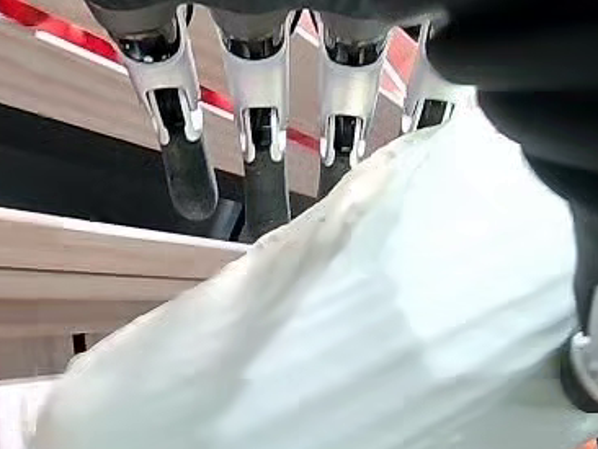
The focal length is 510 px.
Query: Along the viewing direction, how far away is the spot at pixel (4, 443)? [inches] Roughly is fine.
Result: 14 in.
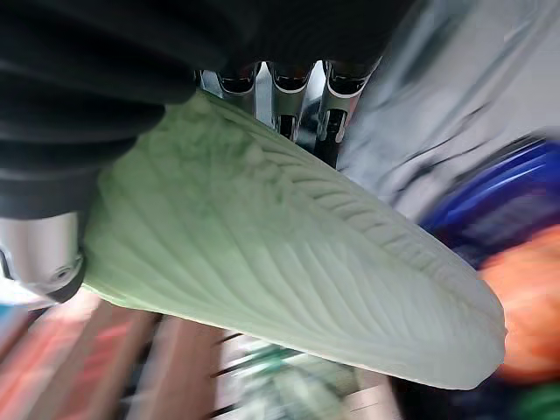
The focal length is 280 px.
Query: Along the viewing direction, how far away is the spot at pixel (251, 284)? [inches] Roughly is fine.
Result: 4 in.
